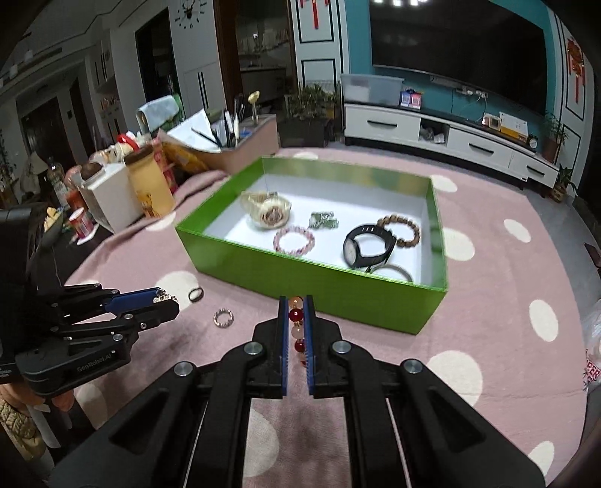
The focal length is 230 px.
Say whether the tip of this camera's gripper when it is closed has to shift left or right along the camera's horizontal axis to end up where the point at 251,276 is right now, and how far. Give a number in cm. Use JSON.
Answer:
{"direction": "left", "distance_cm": 4.7}

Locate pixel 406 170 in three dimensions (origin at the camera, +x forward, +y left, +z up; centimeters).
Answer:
(44.8, -23.8, 15.9)

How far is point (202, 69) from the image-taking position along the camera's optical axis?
1.996 meters

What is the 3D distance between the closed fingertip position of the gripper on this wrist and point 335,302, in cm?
8.4

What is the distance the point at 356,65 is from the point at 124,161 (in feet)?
6.593

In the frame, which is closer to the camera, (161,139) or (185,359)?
(185,359)

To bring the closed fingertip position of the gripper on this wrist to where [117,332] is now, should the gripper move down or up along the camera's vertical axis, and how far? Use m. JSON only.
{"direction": "down", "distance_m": 0.022}

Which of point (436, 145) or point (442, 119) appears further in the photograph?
point (436, 145)

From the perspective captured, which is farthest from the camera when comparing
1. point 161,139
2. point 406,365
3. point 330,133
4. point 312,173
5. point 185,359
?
point 330,133

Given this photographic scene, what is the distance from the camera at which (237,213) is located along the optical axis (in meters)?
0.343

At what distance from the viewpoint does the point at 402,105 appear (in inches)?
55.75

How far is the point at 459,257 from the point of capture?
0.857ft

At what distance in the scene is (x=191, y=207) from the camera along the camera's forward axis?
40.9 centimetres

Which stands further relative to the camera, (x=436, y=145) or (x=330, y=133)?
(x=330, y=133)

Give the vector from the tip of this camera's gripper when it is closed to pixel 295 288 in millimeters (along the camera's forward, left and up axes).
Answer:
(83, 3, -5)

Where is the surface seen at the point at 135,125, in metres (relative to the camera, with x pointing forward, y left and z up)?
(2.593, 2.509, 1.836)

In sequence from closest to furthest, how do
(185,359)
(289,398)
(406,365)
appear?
1. (406,365)
2. (289,398)
3. (185,359)

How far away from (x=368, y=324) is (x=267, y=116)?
20.89 inches

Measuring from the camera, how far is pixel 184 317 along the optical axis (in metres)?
0.233

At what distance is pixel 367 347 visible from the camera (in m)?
0.194

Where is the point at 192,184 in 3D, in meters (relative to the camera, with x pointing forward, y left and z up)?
(0.442, 0.220, 0.124)

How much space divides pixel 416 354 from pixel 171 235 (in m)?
0.384

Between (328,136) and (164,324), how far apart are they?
6.282ft

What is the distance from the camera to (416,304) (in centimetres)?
16.5

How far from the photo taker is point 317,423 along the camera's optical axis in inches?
5.77

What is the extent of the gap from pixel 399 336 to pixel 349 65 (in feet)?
6.999

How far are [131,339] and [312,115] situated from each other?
204.6cm
